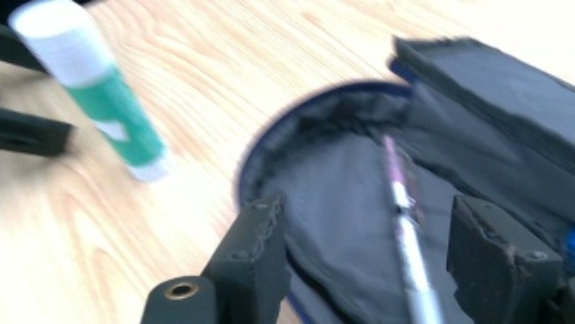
which direction does the green label have to move sideways to be centered in the pic? Answer: right
Which way along the image's horizontal axis does the pencil case near x=510, y=139 need to go to meet the green label? Reply with left or right. Answer: left
Is the green label under 0.05 meters wide? Answer: yes
